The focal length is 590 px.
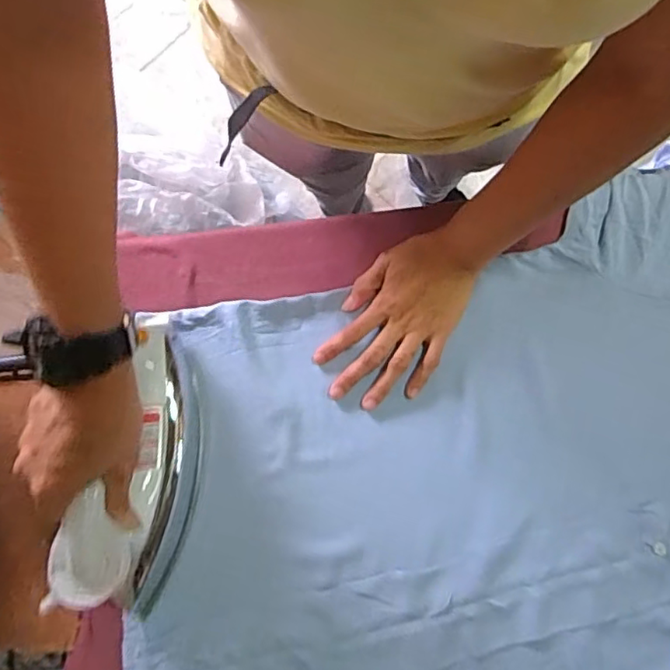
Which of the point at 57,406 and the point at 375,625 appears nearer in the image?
the point at 57,406

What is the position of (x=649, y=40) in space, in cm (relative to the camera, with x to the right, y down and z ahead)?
(18.9, -17.7, 31.9)

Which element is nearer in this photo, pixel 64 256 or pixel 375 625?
pixel 64 256

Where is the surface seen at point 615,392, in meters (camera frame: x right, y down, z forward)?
(0.261, 0.049, 0.541)

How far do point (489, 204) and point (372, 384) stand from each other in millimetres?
195

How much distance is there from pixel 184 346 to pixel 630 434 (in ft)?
1.369

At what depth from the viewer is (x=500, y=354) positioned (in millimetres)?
548

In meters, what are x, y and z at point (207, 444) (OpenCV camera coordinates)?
(-0.112, 0.093, 0.559)

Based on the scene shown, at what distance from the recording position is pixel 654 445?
533 millimetres

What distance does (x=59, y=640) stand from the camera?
582 mm

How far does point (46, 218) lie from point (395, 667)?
44.4 cm

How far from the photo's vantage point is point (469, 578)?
530 millimetres

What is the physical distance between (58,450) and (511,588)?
1.241 ft

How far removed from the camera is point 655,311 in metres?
0.544

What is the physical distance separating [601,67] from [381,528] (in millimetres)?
413

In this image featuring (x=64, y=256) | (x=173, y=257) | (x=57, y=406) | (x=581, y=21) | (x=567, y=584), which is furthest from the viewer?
(x=173, y=257)

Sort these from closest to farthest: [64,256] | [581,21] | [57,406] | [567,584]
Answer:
[581,21] → [64,256] → [57,406] → [567,584]

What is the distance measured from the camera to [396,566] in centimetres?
53.9

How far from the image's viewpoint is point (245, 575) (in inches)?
21.40

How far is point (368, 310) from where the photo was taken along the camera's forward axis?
0.547 metres

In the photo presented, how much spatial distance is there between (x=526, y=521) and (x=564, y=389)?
12.0 centimetres

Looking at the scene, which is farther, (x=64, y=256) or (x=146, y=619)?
(x=146, y=619)

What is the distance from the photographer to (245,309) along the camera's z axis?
22.09 inches
